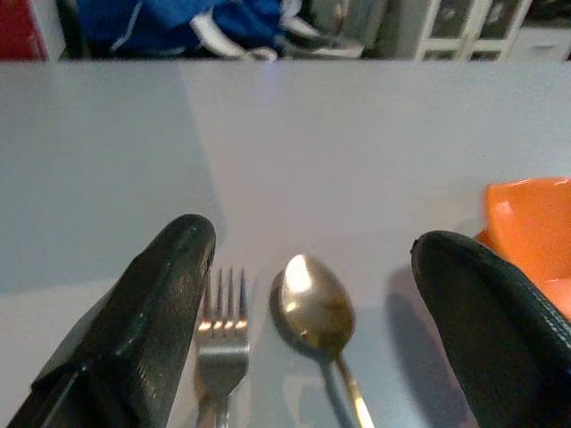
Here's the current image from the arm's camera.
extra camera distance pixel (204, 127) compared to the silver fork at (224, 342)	8.2 inches
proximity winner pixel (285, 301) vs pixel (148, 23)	pixel (285, 301)
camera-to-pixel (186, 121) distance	15.9 inches
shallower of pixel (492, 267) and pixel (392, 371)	pixel (492, 267)
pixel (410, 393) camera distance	7.1 inches
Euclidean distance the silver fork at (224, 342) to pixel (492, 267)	5.7 inches
